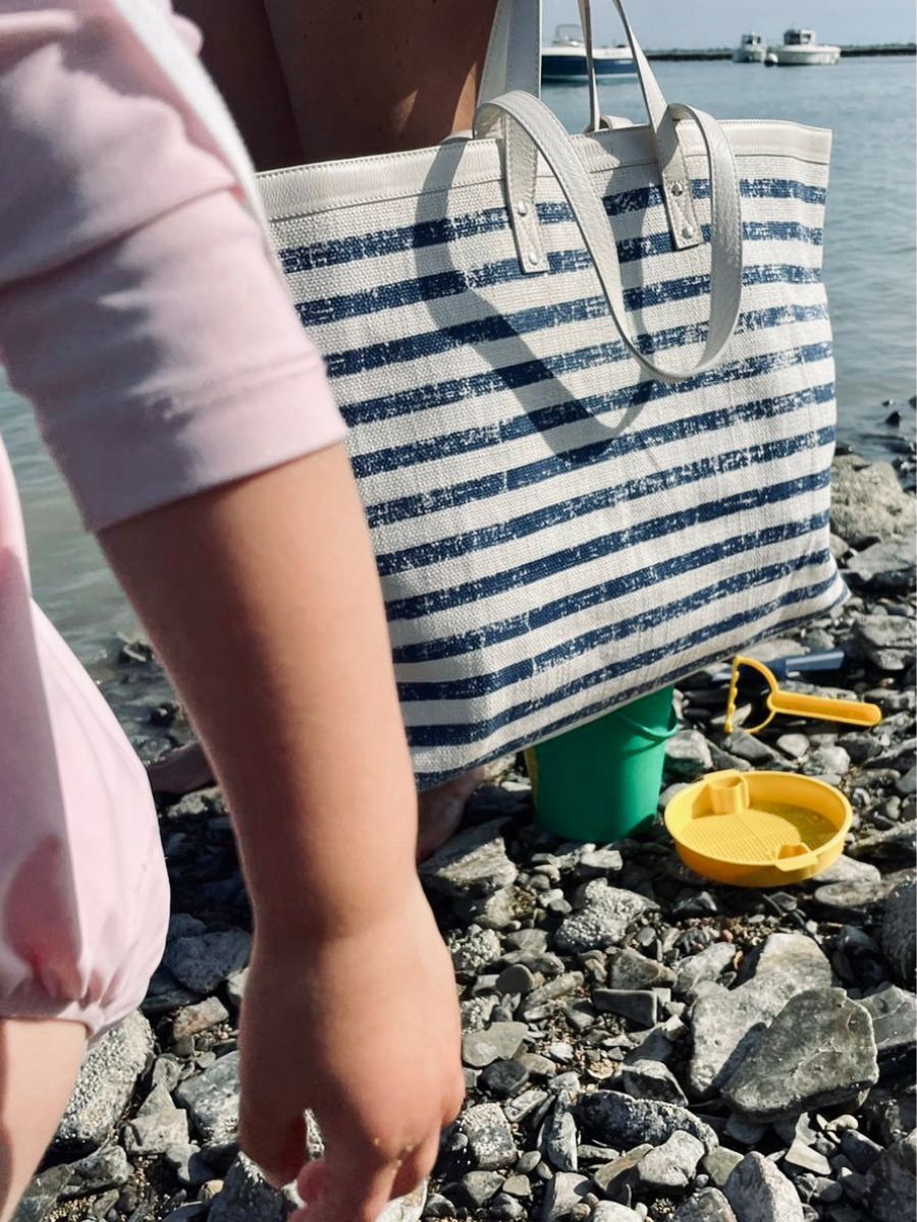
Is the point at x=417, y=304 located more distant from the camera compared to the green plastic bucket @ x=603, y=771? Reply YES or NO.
NO
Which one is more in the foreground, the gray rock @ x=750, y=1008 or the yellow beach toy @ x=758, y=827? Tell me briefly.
Going with the gray rock.
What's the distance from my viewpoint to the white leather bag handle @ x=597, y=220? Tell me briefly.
About 1.57 m from the camera.
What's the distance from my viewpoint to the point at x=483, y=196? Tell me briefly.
1.58 m, roughly.
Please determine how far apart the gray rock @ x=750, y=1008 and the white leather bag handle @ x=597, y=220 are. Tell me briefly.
The distance is about 0.64 m.
